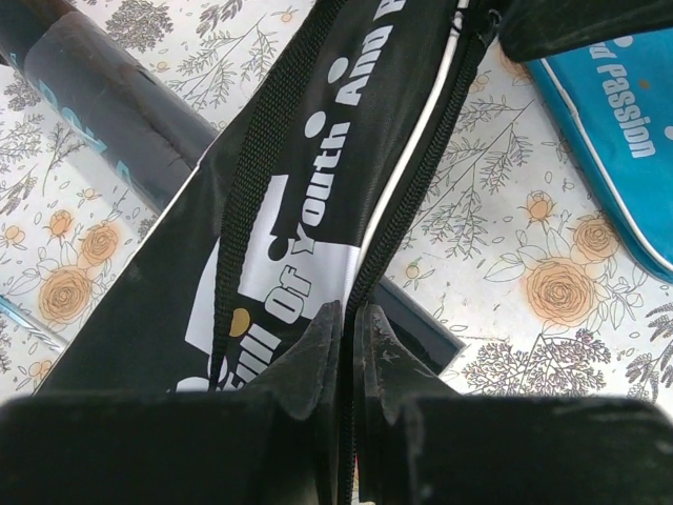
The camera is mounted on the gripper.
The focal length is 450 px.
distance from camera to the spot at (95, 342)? About 21.7 centimeters.
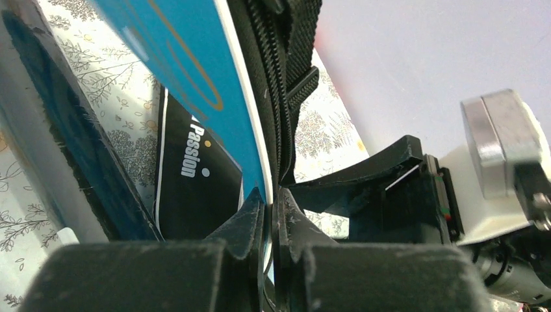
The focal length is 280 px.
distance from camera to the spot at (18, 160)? About 22.7 centimeters.
